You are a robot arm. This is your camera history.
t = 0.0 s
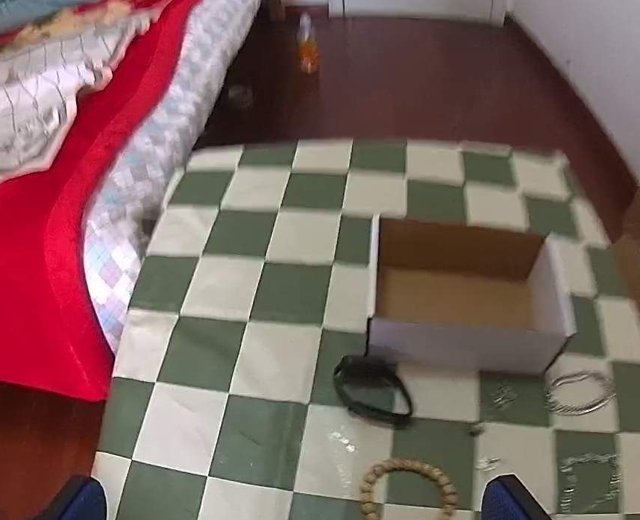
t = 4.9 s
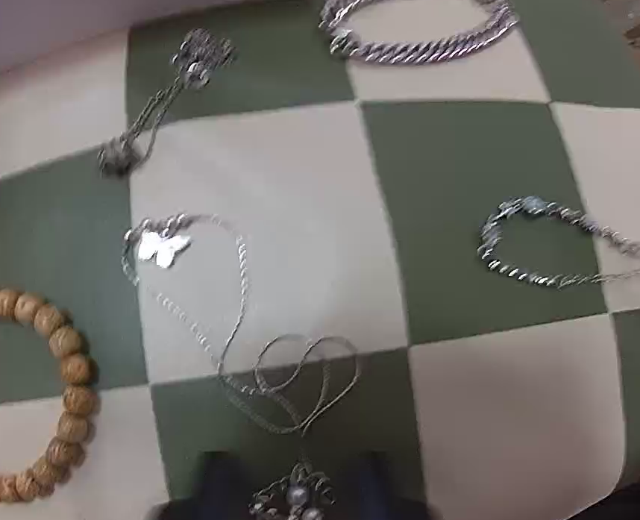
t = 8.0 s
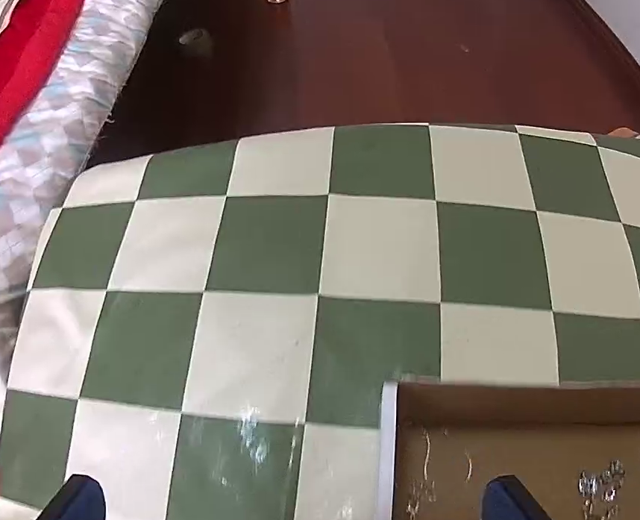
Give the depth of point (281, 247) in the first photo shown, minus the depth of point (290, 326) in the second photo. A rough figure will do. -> 389 mm.
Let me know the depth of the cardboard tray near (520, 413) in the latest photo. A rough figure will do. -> About 212 mm.
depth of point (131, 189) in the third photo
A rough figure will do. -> About 353 mm.
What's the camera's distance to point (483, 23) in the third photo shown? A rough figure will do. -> About 1243 mm.
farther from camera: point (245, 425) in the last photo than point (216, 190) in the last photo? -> No.
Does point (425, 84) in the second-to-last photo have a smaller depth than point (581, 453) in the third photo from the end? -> Yes.
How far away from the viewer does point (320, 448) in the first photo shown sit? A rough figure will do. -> About 367 mm.
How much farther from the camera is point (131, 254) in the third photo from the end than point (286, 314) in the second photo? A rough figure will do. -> 411 mm.
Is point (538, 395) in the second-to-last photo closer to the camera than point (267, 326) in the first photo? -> Yes.
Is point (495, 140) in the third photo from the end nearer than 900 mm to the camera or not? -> No.
